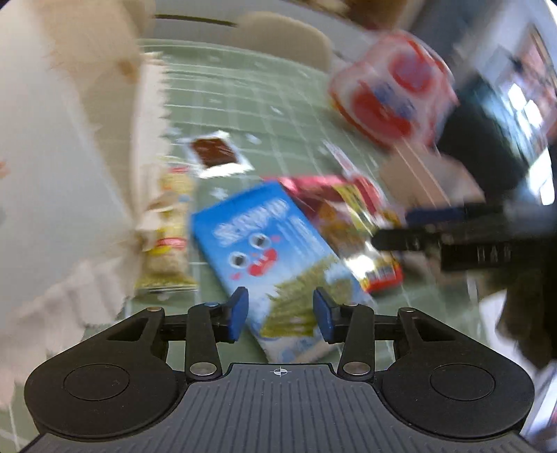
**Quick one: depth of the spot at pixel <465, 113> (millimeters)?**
~1647 mm.

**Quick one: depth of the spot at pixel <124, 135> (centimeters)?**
~24.2 cm.

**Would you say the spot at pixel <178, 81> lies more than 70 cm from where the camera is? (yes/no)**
No.

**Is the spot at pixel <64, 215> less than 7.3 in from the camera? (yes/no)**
Yes.

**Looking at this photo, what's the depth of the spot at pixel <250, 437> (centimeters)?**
~3.8 cm.

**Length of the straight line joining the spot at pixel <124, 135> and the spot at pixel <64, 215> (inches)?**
~6.3 in.

